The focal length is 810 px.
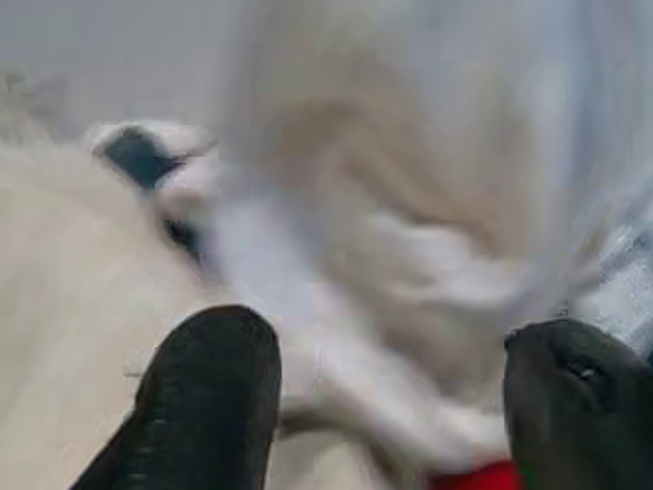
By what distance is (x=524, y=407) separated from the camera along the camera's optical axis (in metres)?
0.091

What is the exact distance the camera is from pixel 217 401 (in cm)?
7.6

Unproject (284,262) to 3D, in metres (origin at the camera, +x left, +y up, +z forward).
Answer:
(0.009, -0.004, 0.173)

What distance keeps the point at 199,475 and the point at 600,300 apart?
0.106m

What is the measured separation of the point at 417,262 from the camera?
0.487ft

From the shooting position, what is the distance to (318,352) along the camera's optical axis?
0.524 feet

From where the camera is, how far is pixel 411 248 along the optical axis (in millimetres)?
149

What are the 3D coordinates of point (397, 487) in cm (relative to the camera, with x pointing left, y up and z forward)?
(-1.4, -4.7, 15.4)

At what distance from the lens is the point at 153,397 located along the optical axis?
0.250 feet

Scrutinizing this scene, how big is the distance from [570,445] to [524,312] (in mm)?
69

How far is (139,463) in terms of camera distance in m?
0.067

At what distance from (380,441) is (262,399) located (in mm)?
76

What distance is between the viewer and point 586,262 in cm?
15.1

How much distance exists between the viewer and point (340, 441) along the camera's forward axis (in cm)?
15.7

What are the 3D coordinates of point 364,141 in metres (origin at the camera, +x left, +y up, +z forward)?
(-0.007, 0.019, 0.147)
